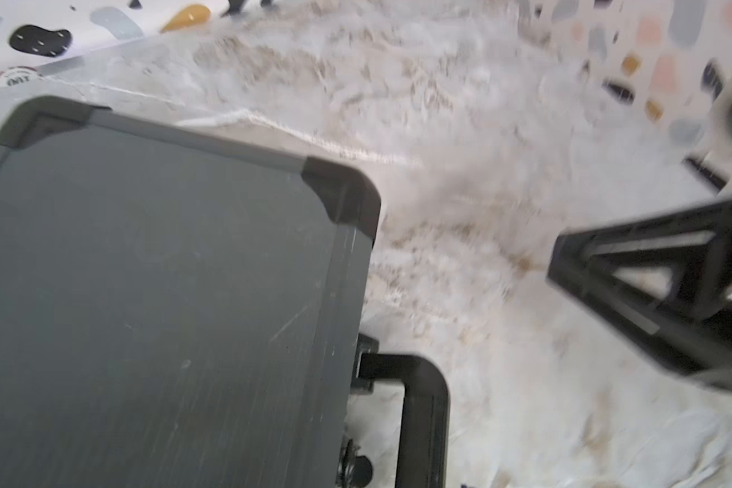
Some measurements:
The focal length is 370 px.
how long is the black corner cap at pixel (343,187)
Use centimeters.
5.0 cm.
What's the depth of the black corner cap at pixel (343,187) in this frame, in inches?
8.6 in.
